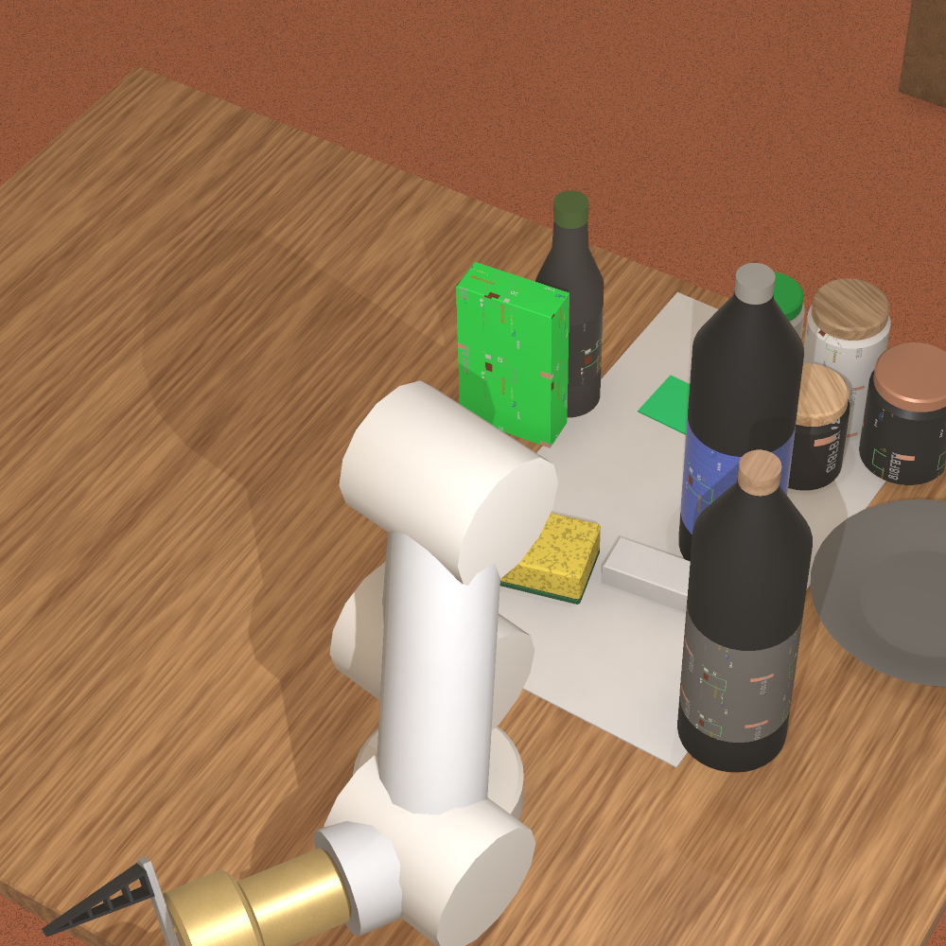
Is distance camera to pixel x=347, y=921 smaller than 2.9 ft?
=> No.
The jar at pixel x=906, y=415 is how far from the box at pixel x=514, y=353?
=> My estimate is 1.1 ft.
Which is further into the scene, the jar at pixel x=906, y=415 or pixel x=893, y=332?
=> The more distant is pixel x=893, y=332.
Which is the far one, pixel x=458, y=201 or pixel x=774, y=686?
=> Farther: pixel x=458, y=201
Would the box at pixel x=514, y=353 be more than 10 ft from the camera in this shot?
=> No.
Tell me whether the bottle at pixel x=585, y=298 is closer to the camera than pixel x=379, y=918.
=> No.
